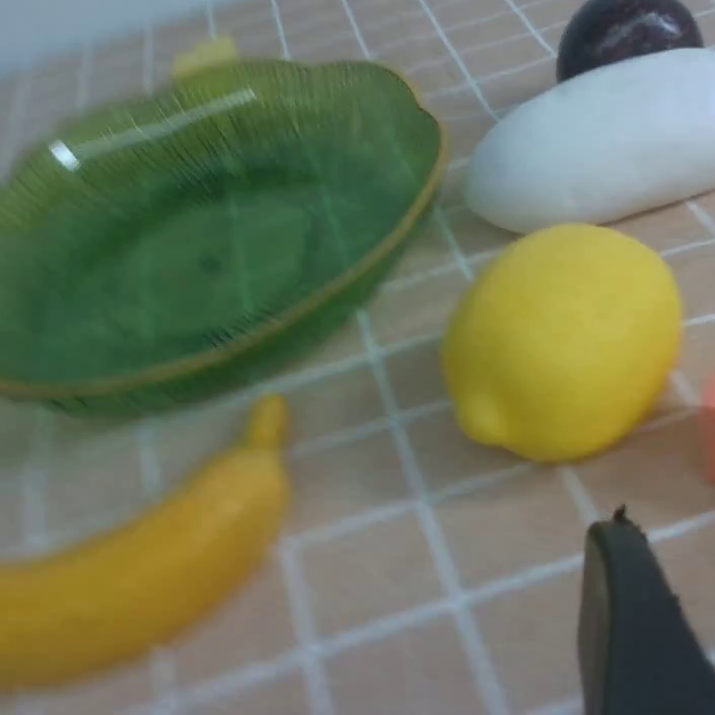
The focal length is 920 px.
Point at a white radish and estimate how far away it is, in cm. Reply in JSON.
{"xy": [621, 138], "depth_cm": 35.3}
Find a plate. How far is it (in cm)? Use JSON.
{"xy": [177, 238], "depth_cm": 47.0}
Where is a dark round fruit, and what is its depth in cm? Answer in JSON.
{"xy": [630, 26], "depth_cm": 38.9}
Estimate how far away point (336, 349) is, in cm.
37.1
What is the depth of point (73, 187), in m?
0.490
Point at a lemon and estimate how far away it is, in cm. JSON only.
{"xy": [565, 341], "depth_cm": 25.8}
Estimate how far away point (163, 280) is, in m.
0.446
